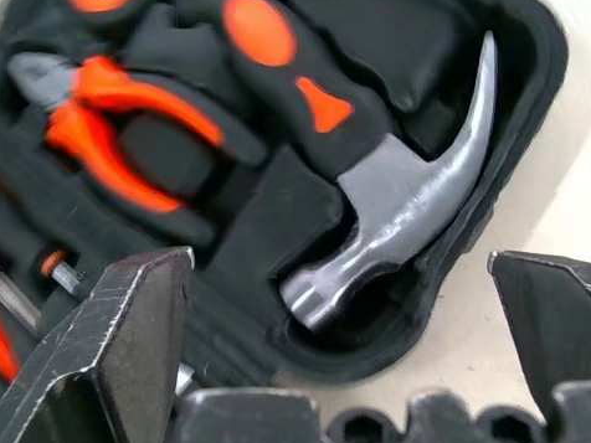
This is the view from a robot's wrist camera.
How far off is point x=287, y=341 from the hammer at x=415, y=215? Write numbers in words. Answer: fifty-eight millimetres
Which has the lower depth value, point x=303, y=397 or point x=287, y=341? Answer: point x=303, y=397
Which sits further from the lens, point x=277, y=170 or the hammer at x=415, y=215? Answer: point x=277, y=170
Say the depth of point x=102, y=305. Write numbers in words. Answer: sixty-nine millimetres
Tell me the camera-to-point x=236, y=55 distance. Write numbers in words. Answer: one hundred eighty-two millimetres
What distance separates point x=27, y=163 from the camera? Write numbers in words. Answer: two hundred twenty-one millimetres
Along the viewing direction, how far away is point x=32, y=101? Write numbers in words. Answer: two hundred twenty-six millimetres
